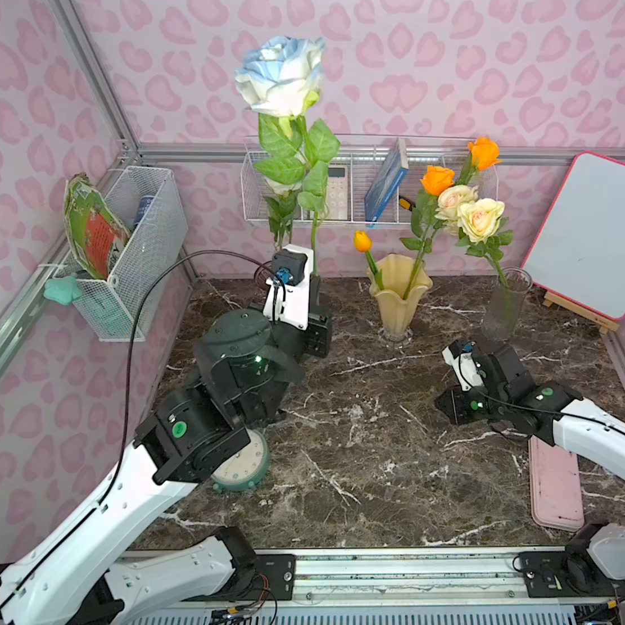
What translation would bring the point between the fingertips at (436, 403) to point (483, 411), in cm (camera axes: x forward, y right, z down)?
-13.1, 5.7, -1.6
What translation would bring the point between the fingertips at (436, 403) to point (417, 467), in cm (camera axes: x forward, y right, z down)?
4.4, -3.3, 14.4
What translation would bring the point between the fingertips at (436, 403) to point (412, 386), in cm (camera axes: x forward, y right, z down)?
16.4, -3.2, -0.3
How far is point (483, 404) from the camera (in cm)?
69.9
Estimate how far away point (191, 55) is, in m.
0.832
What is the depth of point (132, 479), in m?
0.389
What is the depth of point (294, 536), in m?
0.799
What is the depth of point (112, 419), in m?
0.912
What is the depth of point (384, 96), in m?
0.897
